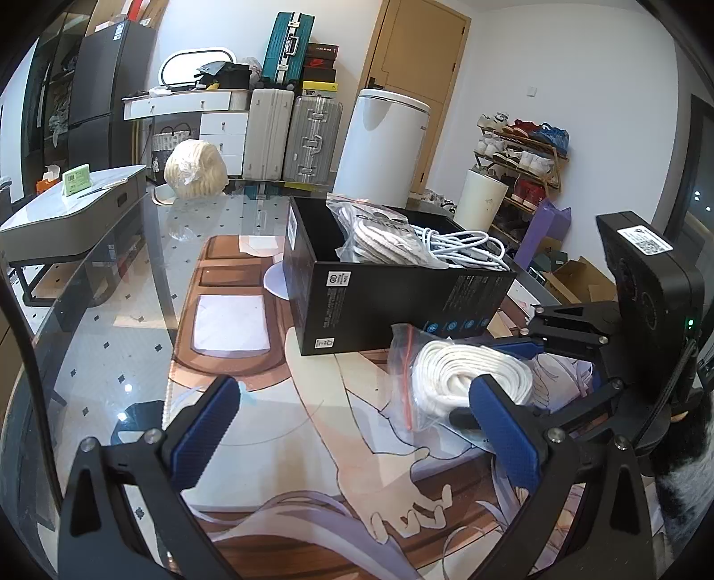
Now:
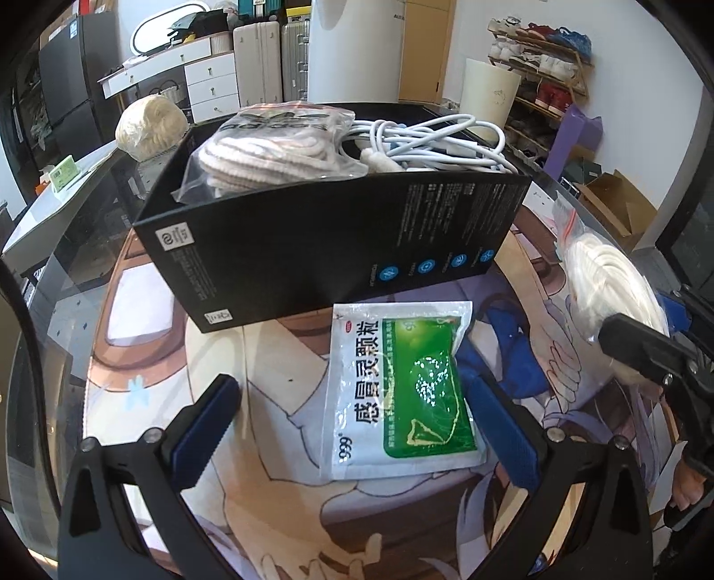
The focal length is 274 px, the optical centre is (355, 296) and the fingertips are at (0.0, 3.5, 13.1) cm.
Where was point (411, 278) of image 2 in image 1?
[443, 332]
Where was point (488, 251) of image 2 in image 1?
[486, 320]
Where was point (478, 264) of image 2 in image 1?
[479, 328]
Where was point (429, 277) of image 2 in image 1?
[452, 333]
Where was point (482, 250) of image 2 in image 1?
[483, 319]
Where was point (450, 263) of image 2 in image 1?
[464, 325]
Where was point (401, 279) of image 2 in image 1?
[438, 332]
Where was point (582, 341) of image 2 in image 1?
[548, 378]
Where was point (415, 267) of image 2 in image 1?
[446, 326]
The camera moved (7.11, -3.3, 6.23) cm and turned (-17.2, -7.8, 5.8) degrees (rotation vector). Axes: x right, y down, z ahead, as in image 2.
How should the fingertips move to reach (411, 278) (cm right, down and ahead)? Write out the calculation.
In image 1: (443, 332)
Lens distortion: too large to triangulate
Depth ~ 14.2 cm
Right of the camera = (x - centre x) * depth / focal length = (411 - 355) * 14.2 / 274 = 2.9 cm
Down from the camera = (y - centre y) * depth / focal length = (278 - 296) * 14.2 / 274 = -0.9 cm
From the fingertips = (right, down, depth) - fingertips = (2.9, -0.9, 14.2) - (0.0, 3.5, 13.1) = (2.9, -4.4, 1.1) cm
Between the fingers? no
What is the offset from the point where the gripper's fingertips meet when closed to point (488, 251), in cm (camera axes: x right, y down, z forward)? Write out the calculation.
In image 1: (486, 320)
Lens distortion: too large to triangulate
Depth ~ 14.3 cm
Right of the camera ~ 7.7 cm
Down from the camera ~ -2.5 cm
From the fingertips = (right, down, depth) - fingertips = (7.7, -2.5, 14.3) - (0.0, 3.5, 13.1) = (7.7, -6.0, 1.2) cm
Between the fingers? no
